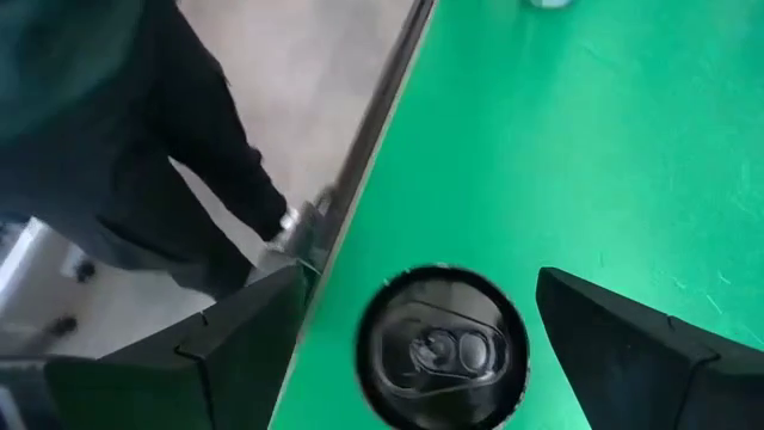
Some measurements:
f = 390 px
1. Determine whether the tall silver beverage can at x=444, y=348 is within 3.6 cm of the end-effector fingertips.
yes
